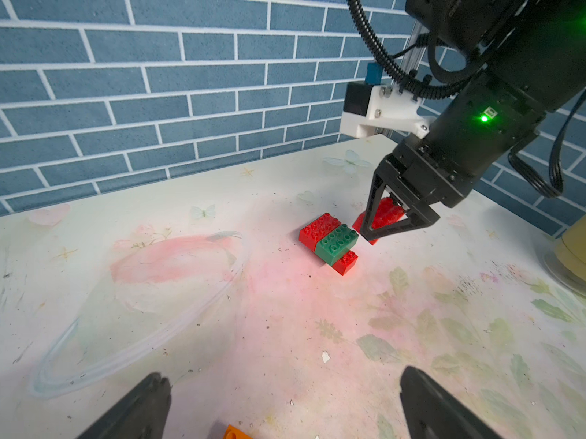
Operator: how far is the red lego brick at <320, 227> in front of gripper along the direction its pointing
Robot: The fingertips would draw level with the red lego brick at <320, 227> after a forward move of 26.9 cm.
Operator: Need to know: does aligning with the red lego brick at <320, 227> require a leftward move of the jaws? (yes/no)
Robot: No
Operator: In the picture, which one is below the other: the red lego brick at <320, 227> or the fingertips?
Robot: The fingertips appear below the red lego brick at <320, 227> in the picture.
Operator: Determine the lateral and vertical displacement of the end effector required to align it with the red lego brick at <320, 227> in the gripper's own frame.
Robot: To center the red lego brick at <320, 227> on the tool axis, the gripper moves 5.3 cm right and 6.9 cm down.
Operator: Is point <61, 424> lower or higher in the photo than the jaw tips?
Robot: Point <61, 424> is lower in the photo.
